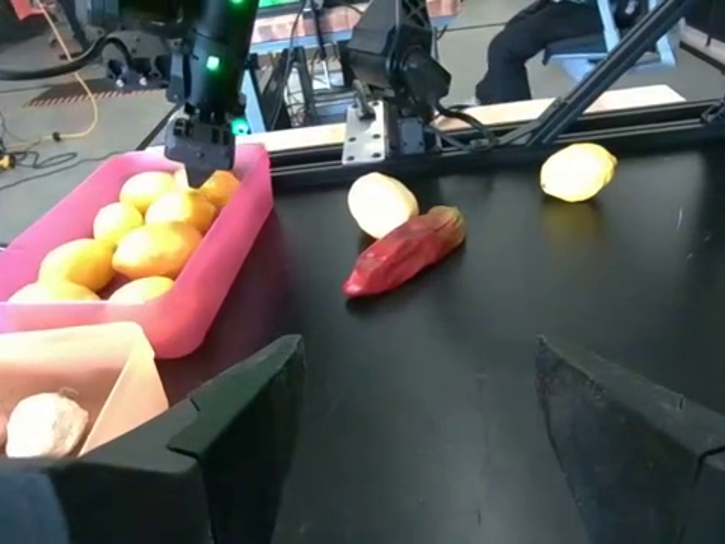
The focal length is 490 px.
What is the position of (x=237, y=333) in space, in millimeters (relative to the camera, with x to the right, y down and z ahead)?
(-99, 49, 395)

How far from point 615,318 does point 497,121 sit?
0.369m

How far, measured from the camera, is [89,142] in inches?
130.61

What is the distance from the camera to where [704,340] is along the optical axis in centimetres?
31.6

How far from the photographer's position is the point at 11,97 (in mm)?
4280

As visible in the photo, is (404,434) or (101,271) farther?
(101,271)

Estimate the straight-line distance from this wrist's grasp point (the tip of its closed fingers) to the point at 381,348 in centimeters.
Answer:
25.2

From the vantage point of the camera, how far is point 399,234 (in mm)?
408

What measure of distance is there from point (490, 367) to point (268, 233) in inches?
10.84

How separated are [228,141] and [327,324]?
0.174 metres

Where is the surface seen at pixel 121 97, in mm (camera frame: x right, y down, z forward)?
(-1926, -1398, 3979)

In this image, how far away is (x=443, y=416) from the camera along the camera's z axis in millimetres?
306

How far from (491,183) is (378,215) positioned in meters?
0.147

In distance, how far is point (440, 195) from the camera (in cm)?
51.1

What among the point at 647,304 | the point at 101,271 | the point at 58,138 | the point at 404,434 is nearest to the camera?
the point at 404,434

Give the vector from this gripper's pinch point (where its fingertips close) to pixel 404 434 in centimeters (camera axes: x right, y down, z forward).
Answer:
(1.2, 8.0, 19.1)

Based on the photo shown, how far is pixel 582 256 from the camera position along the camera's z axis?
0.402 m

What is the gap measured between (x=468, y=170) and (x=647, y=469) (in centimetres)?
50.3

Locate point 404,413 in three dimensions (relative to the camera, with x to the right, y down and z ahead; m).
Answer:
(0.027, 0.090, 0.311)

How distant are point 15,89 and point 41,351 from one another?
525.9 centimetres

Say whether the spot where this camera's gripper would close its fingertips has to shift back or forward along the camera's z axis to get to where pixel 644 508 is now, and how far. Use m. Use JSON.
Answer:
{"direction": "back", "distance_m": 0.040}

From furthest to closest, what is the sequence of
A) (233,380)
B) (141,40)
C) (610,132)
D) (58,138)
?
(58,138)
(610,132)
(141,40)
(233,380)

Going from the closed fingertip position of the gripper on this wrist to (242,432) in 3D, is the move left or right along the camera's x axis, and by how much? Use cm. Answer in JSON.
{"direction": "left", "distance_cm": 3.2}

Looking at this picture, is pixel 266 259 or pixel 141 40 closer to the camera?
pixel 141 40

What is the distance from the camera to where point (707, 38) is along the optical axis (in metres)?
2.945

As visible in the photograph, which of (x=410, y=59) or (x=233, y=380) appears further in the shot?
(x=410, y=59)

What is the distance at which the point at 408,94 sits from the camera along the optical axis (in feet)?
1.641
